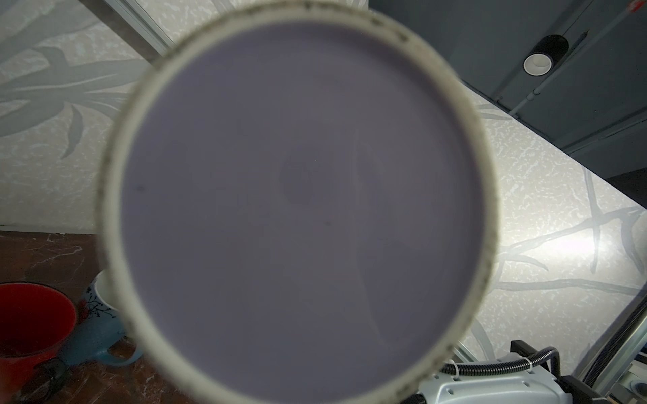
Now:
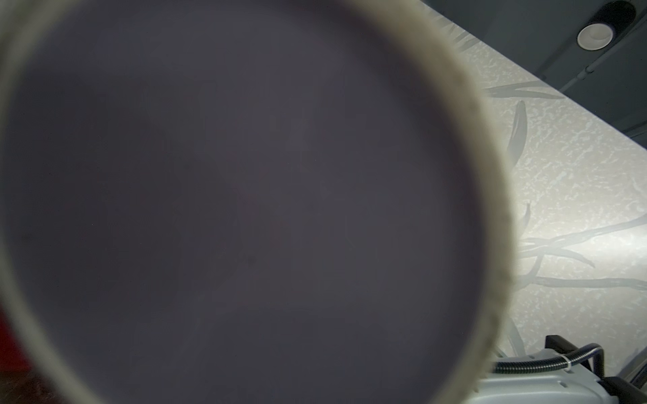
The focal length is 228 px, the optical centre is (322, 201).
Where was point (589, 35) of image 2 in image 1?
[532, 63]
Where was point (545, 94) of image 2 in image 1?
[496, 116]
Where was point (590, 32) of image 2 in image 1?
[533, 61]
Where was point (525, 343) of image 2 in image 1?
[494, 347]
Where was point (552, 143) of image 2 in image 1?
[504, 159]
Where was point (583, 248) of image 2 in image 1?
[537, 253]
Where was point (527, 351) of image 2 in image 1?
[496, 355]
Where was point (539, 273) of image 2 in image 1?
[501, 278]
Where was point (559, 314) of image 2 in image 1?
[521, 316]
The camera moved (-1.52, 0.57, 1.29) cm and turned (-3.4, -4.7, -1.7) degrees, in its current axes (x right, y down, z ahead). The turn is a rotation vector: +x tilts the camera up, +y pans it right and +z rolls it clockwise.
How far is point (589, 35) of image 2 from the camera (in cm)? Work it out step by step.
Match in image 1: (532, 63)
Lens distortion: small, but non-square pixels can throw off triangulation
Estimated depth ≈ 135.1 cm
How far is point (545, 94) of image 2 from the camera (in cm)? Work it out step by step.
Match in image 1: (496, 116)
Lens distortion: small, but non-square pixels can throw off triangulation
Estimated depth ≈ 60.0 cm
